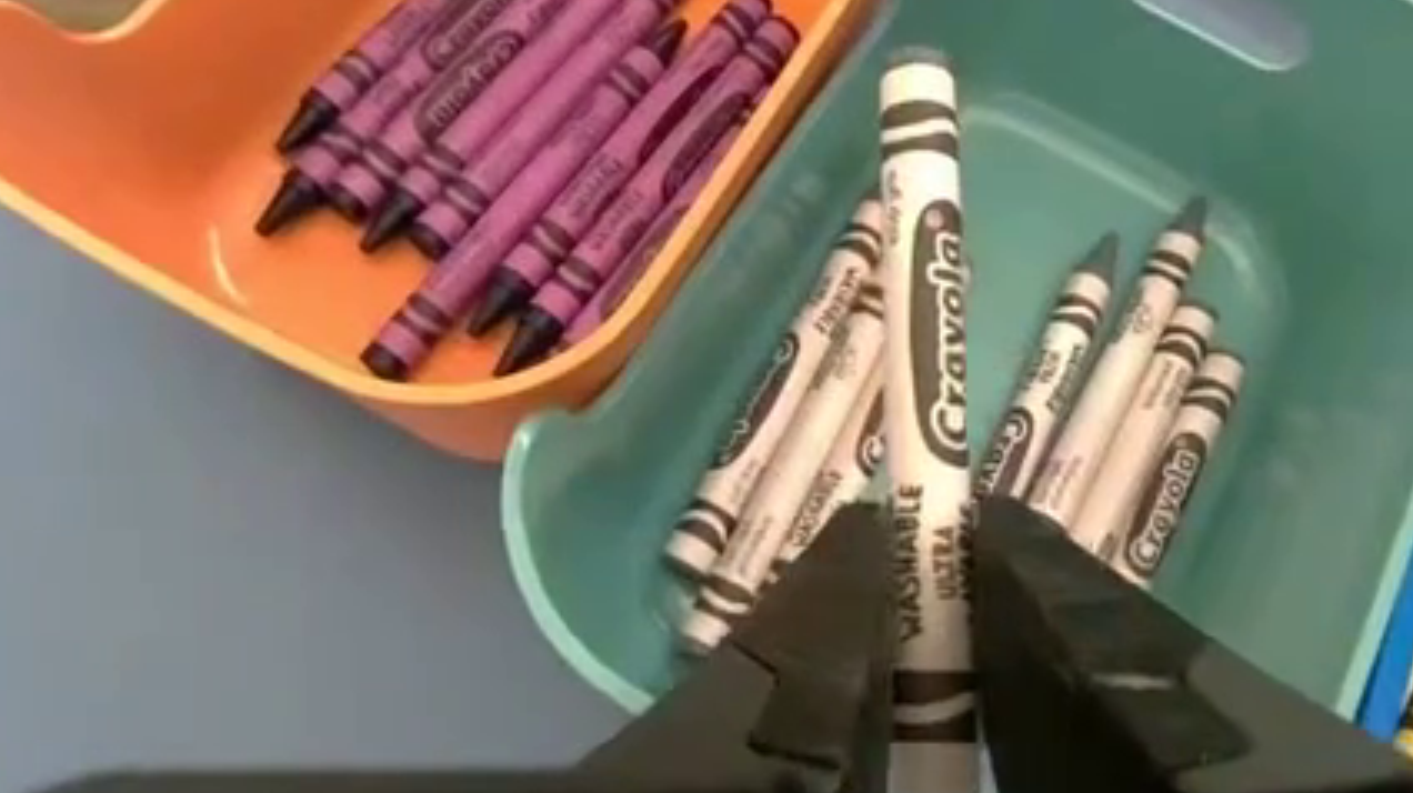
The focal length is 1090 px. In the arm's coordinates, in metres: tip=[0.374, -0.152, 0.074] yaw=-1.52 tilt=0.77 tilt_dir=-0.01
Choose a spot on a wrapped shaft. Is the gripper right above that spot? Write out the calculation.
Wrapped shaft: pixel (921, 491)
Spot straight below the gripper: (861, 673)
Gap right in the picture ≈ -0.002 m
Gap up in the picture ≈ 0.004 m
Picture right, in the arm's axes = (cos(yaw), sin(yaw)) = (cos(-1.52), sin(-1.52)) = (0.051, -0.999)
Picture up, in the arm's axes = (-sin(yaw), cos(yaw)) = (0.999, 0.051)
Move = gap right × picture right + gap up × picture up = -0.002 × (0.051, -0.999) + 0.004 × (0.999, 0.051) = (0.004, 0.002) m
Goal = tip + move = (0.374, -0.152) + (0.004, 0.002) = (0.378, -0.150) m
Length of the move = √(0.004² + 0.002²) = 0.004 m
Lined up (within 0.02 m)? 0.004 < 0.02, so yes
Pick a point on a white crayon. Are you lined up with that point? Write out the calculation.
White crayon: pixel (914, 284)
Spot straight below the gripper: (861, 673)
Gap right in the picture ≈ -0.003 m
Gap up in the picture ≈ 0.026 m
Picture right, in the arm's axes = (cos(yaw), sin(yaw)) = (cos(-1.52), sin(-1.52)) = (0.051, -0.999)
Picture up, in the arm's axes = (-sin(yaw), cos(yaw)) = (0.999, 0.051)
Move = gap right × picture right + gap up × picture up = -0.003 × (0.051, -0.999) + 0.026 × (0.999, 0.051) = (0.026, 0.004) m
Goal = tip + move = (0.374, -0.152) + (0.026, 0.004) = (0.400, -0.148) m
Length of the move = √(0.026² + 0.004²) = 0.026 m
Lined up (within 0.02 m)? 0.026 ≥ 0.02, so no
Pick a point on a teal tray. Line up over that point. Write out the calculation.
Teal tray: pixel (1334, 31)
Spot straight below the gripper: (861, 673)
Gap right in the picture ≈ 0.077 m
Gap up in the picture ≈ 0.099 m
Picture right, in the arm's axes = (cos(yaw), sin(yaw)) = (cos(-1.52), sin(-1.52)) = (0.051, -0.999)
Picture up, in the arm's axes = (-sin(yaw), cos(yaw)) = (0.999, 0.051)
Move = gap right × picture right + gap up × picture up = 0.077 × (0.051, -0.999) + 0.099 × (0.999, 0.051) = (0.103, -0.072) m
Goal = tip + move = (0.374, -0.152) + (0.103, -0.072) = (0.477, -0.224) m
Length of the move = √(0.103² + (-0.072)²) = 0.126 m
Lined up before the move (within 0.02 m)? 0.126 ≥ 0.02, so no
